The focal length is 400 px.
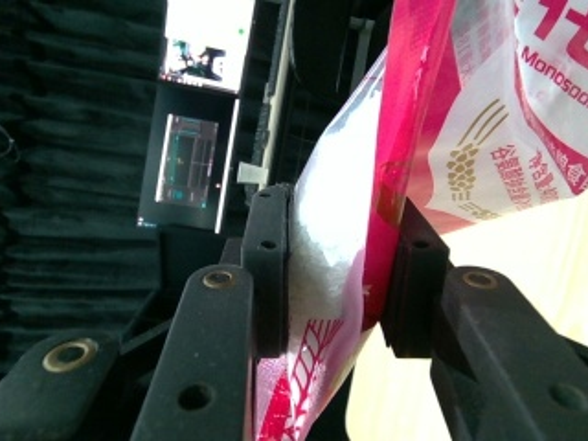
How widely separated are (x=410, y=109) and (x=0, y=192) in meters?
2.27

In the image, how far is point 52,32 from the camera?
6.038 feet

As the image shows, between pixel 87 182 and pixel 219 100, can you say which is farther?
pixel 87 182

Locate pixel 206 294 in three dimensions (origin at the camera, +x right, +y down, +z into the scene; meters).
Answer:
(-0.016, 0.013, 0.071)

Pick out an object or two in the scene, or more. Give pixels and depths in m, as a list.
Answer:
- bag [353, 239]: 0.082 m

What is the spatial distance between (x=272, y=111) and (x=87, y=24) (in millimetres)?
1159

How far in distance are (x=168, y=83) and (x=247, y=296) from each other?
1865 mm

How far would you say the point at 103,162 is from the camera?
1.90 metres

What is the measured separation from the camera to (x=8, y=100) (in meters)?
1.84

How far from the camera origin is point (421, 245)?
3.21 inches

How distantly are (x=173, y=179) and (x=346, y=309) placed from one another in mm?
1730

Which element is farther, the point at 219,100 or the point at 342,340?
the point at 219,100

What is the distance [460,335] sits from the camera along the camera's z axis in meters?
0.07

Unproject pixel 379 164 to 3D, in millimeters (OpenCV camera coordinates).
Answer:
(17, -11, 77)

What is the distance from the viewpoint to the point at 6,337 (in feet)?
6.25

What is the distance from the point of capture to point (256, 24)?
185.3 centimetres

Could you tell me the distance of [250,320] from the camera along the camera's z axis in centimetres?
6.5

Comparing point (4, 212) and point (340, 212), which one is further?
point (4, 212)
